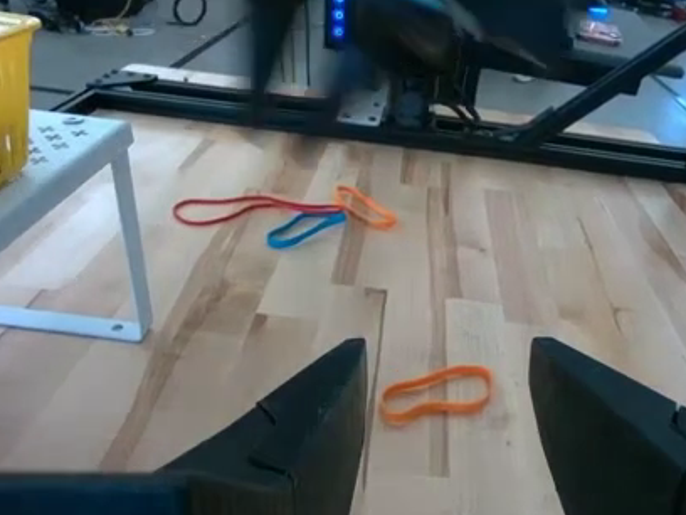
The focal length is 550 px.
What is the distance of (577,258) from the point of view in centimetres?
46.3

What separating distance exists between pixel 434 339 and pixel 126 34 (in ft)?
14.307

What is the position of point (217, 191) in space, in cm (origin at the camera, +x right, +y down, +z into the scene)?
(-11.4, -6.1, 52.1)

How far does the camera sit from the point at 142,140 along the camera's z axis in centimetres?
60.3

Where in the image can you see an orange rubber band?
(436, 394)

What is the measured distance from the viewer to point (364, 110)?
65.9cm

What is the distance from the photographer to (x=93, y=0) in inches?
157.12

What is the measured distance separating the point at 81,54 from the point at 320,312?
3908 mm

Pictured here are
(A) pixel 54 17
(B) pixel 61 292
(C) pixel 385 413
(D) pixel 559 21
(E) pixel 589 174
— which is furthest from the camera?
(A) pixel 54 17

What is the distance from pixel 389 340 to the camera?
364 millimetres

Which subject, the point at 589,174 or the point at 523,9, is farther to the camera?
the point at 589,174

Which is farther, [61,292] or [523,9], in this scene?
[61,292]

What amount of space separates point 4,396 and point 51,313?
0.222ft

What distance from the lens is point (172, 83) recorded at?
2.335ft

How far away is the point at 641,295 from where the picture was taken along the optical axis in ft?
1.384

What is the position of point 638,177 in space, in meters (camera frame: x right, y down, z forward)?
(0.353, -0.096, 0.616)

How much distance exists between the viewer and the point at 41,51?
3.690 meters

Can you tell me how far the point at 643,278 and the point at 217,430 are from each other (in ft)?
1.184
